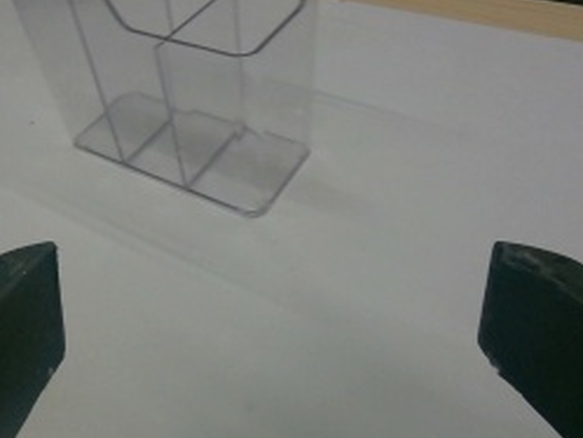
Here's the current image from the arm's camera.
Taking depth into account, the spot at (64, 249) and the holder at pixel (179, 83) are 0.10 m apart.
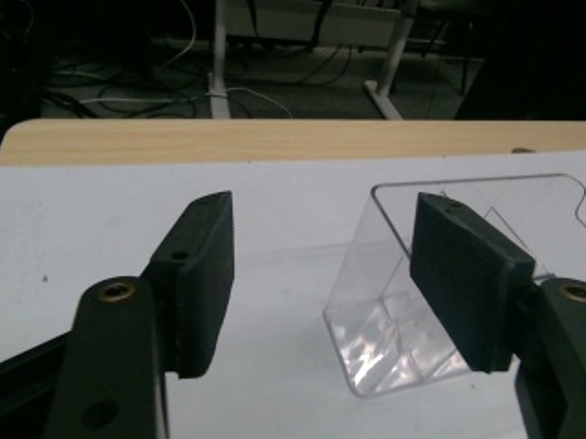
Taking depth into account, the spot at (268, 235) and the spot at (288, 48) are 1.91 m apart.
